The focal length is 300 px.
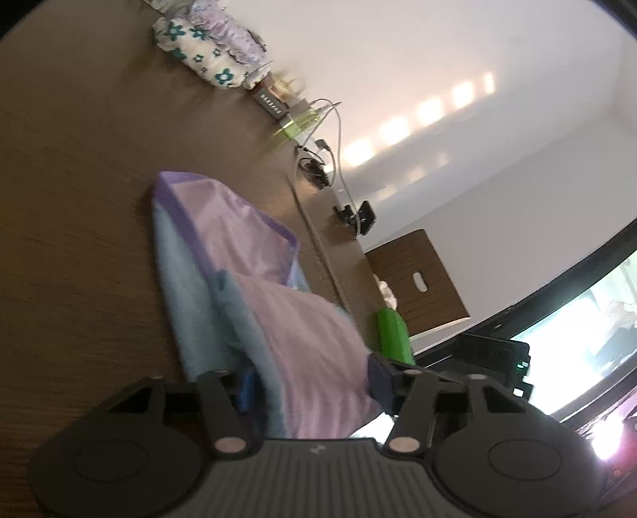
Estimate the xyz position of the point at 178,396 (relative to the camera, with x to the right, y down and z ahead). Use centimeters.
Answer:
(-4.4, 3.4, 7.9)

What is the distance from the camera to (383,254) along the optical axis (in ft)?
3.664

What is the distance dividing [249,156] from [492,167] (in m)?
1.358

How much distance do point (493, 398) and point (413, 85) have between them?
3.135ft

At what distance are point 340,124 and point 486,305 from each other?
100.1 centimetres

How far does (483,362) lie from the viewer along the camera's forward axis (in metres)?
0.275

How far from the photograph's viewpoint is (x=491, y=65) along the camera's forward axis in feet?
2.184

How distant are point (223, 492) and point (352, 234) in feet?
2.186

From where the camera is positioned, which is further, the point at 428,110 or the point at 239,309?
the point at 428,110

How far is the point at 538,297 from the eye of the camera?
1.112 metres

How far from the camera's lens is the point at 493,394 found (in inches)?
3.09

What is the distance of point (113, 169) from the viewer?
13.6cm

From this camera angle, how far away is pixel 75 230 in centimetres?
10.1

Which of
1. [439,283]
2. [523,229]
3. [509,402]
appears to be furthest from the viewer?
[523,229]

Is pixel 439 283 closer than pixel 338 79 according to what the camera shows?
No

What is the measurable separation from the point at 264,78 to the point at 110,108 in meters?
0.555

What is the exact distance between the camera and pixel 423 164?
107.7 centimetres

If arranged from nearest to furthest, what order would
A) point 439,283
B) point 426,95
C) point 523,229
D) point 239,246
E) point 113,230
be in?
point 113,230
point 239,246
point 426,95
point 439,283
point 523,229

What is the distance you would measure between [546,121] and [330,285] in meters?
1.508

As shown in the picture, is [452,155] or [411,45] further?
[452,155]

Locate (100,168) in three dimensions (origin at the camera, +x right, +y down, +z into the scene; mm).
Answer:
(-129, -70, 126)

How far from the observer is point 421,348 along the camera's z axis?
1.296 meters

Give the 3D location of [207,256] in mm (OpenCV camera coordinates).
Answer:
(-65, -18, 160)
